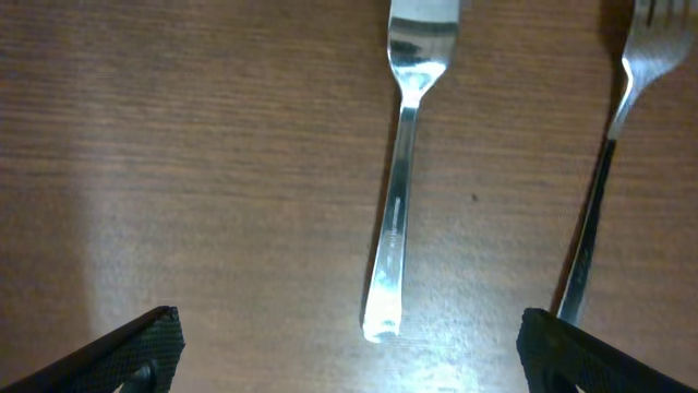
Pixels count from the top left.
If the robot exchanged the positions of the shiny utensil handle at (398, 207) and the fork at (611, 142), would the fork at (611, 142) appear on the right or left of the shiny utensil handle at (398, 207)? Left
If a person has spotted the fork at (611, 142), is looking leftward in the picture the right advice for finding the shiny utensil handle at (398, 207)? Yes
